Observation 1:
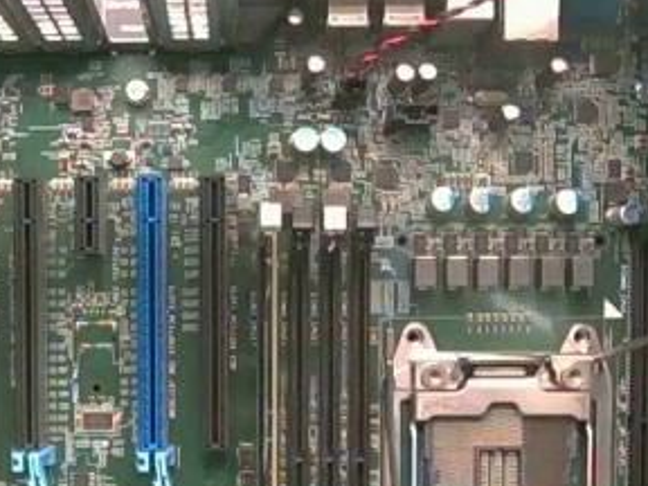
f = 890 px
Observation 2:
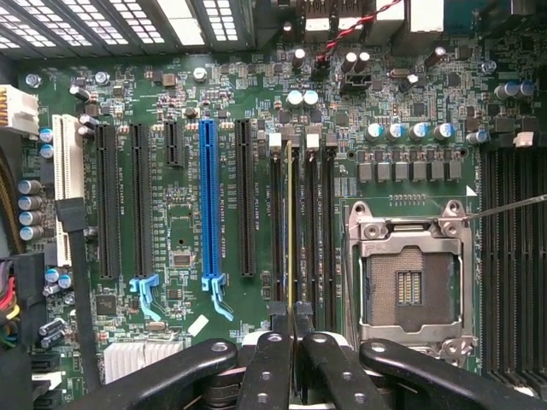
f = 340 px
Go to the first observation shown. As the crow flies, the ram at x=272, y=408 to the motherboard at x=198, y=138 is 3.7 inches.
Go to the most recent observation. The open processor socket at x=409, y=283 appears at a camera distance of 7.8 inches.
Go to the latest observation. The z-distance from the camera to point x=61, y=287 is 7.8 inches.
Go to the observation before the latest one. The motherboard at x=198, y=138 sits 12.0 inches from the camera.
